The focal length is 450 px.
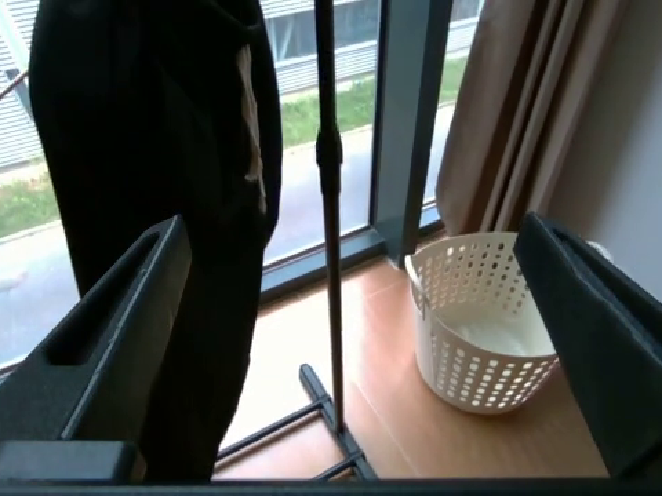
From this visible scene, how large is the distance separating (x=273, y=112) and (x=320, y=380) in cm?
87.3

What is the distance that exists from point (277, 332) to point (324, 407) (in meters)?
0.295

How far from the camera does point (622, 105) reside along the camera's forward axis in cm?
118.8

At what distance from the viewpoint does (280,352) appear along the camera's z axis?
4.269 ft

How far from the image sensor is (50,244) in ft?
3.560

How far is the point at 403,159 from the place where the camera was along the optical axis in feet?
4.255

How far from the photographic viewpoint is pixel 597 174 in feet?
4.310

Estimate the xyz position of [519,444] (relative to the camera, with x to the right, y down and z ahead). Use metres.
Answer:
(0.463, 0.487, 1.107)

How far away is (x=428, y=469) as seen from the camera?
1.064 meters

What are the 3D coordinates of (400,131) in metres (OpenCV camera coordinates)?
(0.192, -0.325, 1.265)

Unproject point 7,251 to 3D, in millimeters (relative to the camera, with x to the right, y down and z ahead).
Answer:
(-771, 9, 1040)

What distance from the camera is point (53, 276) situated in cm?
113.7

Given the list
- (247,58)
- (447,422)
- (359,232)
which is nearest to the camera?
(247,58)

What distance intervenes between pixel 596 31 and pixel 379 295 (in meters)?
0.903

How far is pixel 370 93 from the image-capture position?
4.187 feet

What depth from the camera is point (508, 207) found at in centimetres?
135.8

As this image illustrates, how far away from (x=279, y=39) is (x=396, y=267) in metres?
0.832

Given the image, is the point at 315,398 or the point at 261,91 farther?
the point at 315,398

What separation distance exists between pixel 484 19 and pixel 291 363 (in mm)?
1039

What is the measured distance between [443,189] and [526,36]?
508mm

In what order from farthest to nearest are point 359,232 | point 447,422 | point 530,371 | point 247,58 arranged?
point 359,232, point 447,422, point 530,371, point 247,58

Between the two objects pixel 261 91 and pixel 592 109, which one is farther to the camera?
pixel 592 109
